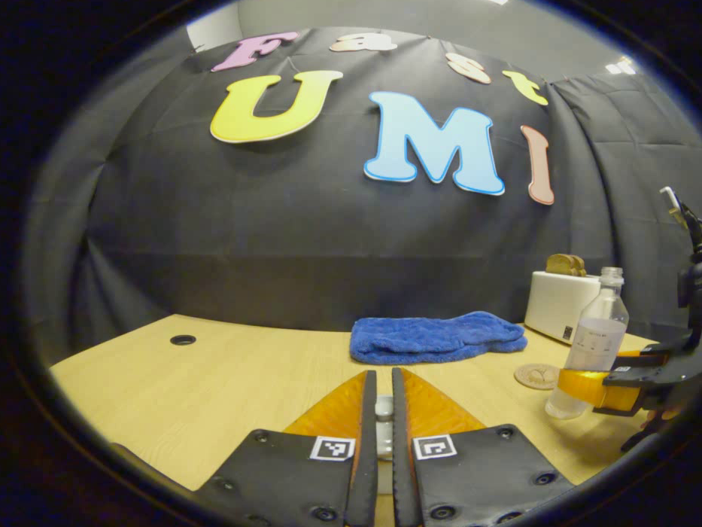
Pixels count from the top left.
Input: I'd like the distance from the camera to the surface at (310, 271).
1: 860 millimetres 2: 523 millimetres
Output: 2
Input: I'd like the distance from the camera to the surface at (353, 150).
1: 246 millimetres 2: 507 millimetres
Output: 2
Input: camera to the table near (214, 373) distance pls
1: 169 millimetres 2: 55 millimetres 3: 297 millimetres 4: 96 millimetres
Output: 3
